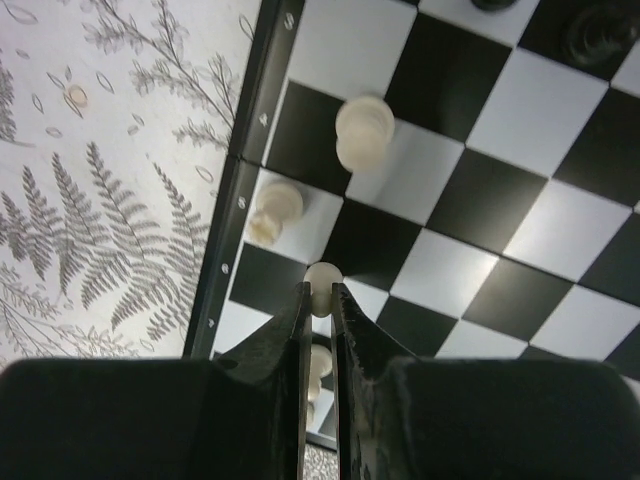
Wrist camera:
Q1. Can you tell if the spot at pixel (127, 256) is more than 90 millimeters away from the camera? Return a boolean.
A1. true

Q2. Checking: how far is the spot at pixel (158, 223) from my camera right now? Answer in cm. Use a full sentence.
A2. In camera coordinates, the spot at pixel (158, 223) has a depth of 17.9 centimeters.

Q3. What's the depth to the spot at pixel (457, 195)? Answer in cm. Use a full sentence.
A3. The spot at pixel (457, 195) appears at a camera distance of 13.9 centimeters.

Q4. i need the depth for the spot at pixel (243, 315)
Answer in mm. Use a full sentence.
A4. The depth of the spot at pixel (243, 315) is 176 millimeters.

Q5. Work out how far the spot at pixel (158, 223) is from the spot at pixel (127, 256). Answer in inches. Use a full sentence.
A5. The Euclidean distance from the spot at pixel (158, 223) to the spot at pixel (127, 256) measures 1.1 inches.

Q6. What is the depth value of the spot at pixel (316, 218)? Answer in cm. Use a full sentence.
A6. The range from the camera to the spot at pixel (316, 218) is 15.0 centimeters.

